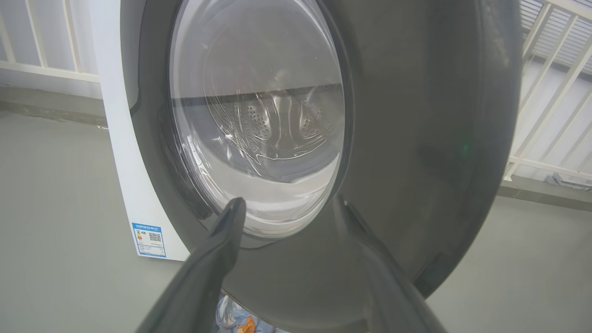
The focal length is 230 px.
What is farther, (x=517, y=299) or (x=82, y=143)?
(x=82, y=143)

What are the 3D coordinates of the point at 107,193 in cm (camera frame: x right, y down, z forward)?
(-67.7, 4.8, 79.2)

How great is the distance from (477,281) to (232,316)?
83.0cm

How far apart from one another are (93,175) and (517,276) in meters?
1.685

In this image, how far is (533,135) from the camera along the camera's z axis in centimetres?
140.3

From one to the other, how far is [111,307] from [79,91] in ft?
4.793

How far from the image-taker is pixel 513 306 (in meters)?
0.698

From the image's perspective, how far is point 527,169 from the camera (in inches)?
61.29

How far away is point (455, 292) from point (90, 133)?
1767 mm

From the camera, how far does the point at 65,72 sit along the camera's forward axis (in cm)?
117.1

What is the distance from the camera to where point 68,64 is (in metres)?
1.147

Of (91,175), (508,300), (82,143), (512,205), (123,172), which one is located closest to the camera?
(123,172)

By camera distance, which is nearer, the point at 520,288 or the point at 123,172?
the point at 123,172

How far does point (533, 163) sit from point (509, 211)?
51.5 cm

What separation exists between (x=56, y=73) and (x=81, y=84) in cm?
12.7

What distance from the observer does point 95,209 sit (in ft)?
2.358

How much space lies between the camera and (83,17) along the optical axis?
1.041m

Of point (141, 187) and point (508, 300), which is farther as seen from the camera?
point (508, 300)

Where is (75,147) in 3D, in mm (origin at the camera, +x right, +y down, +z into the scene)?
(-1019, -149, 1003)

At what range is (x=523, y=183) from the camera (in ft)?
4.947

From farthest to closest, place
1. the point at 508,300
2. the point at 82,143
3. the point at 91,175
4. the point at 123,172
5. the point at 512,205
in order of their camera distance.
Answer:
the point at 512,205 → the point at 82,143 → the point at 91,175 → the point at 508,300 → the point at 123,172

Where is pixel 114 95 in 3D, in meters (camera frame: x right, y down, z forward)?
(-0.316, -0.146, 0.383)

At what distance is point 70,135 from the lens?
1093mm
